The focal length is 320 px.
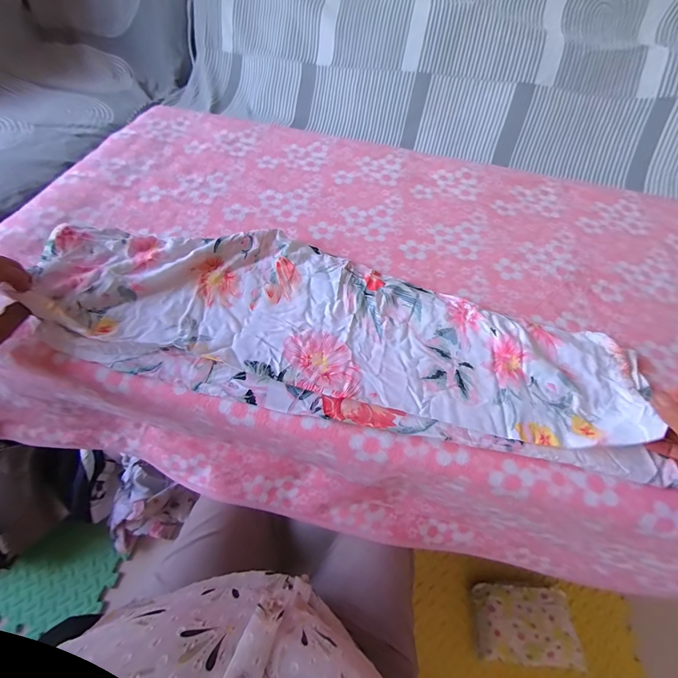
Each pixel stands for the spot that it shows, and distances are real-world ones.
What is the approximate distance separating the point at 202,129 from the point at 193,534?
0.765m

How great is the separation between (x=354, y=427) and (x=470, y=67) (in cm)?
141.9

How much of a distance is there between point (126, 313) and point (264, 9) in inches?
64.63

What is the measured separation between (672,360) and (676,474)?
0.575 feet

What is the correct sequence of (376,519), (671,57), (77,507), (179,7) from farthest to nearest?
(179,7) > (671,57) > (77,507) > (376,519)

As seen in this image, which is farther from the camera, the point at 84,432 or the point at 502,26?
the point at 502,26

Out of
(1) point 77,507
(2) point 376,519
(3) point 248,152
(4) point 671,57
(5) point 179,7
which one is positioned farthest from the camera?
(5) point 179,7

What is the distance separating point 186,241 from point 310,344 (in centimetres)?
23.0

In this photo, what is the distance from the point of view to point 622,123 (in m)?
1.110

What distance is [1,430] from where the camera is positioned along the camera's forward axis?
21.18 inches

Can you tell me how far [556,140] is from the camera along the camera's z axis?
114.3cm

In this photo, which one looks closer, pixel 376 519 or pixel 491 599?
pixel 376 519

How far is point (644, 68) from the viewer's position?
1.097m

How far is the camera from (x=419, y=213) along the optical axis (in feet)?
1.821

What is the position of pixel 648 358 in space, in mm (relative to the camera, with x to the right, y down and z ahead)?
(399, 26, 421)

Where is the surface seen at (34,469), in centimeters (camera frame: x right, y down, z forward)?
(-75.6, 32.3, 75.5)

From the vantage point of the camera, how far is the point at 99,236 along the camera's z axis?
0.408 meters

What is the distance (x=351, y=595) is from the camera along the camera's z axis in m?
0.451

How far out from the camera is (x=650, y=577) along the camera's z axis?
417 mm

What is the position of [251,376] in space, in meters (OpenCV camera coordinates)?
(-0.100, 0.043, 0.352)

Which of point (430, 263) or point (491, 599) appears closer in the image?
point (430, 263)

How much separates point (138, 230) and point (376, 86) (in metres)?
1.185

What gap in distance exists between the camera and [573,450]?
33.2 centimetres
